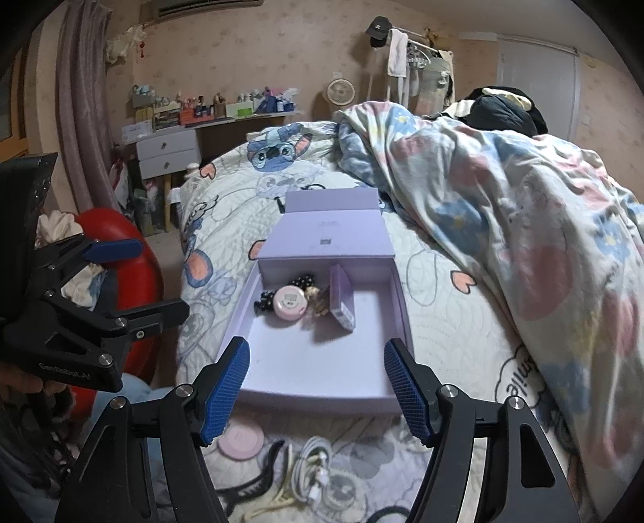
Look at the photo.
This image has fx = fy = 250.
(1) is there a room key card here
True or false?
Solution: false
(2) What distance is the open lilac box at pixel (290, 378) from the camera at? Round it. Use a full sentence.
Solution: The camera is separated from the open lilac box at pixel (290, 378) by 0.29 m.
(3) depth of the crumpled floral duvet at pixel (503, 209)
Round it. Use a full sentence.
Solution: From the lens, the crumpled floral duvet at pixel (503, 209) is about 0.35 m away.
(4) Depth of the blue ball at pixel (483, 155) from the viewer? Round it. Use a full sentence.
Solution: I can't spot any blue ball.
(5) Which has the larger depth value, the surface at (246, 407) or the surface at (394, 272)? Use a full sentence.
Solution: Ranking the surface at (246, 407) and the surface at (394, 272) by depth, the farther comes out as the surface at (394, 272).
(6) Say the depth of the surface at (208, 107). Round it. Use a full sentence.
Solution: The z-distance from the camera to the surface at (208, 107) is 1.36 m.
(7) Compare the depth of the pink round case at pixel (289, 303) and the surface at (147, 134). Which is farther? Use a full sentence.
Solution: Between the pink round case at pixel (289, 303) and the surface at (147, 134), the more distant from the lens is the surface at (147, 134).
